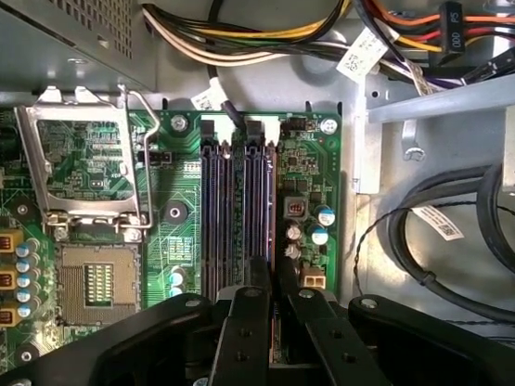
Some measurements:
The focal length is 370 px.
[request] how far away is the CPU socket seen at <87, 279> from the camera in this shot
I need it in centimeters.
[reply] 18.0
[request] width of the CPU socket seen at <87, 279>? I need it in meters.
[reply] 0.040
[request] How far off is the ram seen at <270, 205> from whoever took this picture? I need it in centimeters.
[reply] 15.9
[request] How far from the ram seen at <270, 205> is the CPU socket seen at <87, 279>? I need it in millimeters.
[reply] 99
